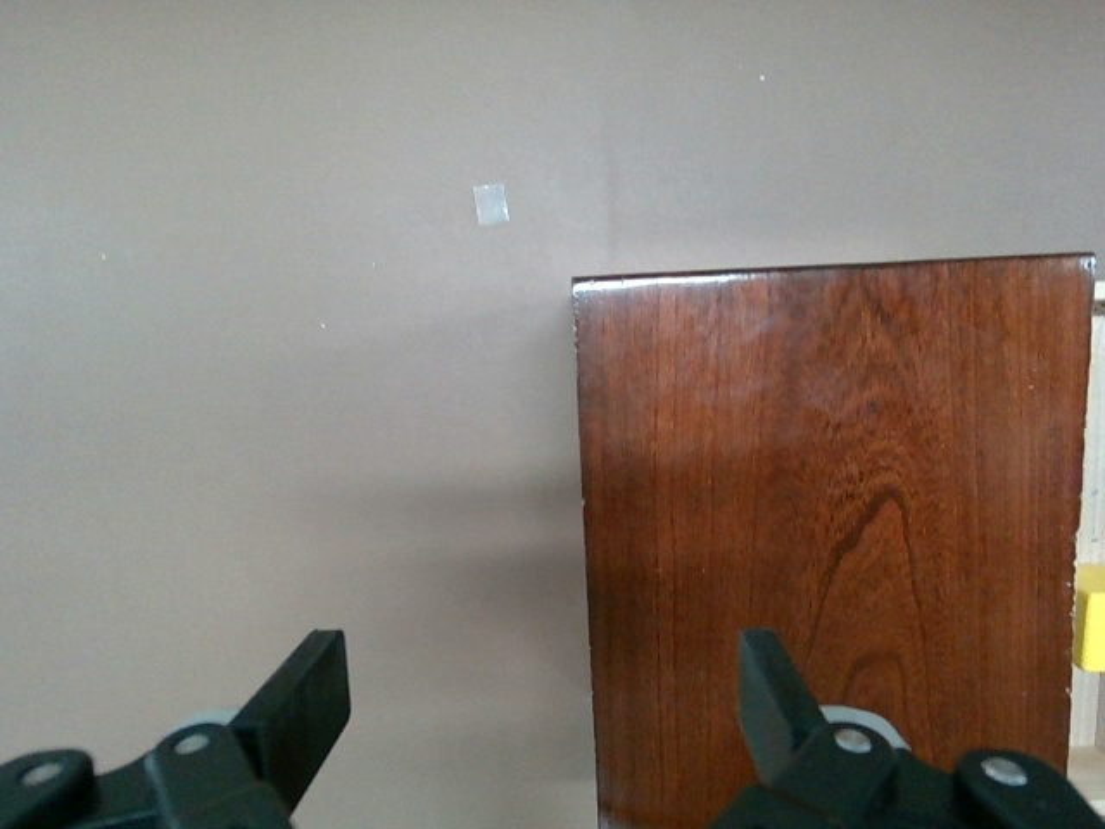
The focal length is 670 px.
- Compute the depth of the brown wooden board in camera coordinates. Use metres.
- Approximately 0.336 meters
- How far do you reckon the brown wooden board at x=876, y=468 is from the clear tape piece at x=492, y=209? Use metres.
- Approximately 0.343 meters
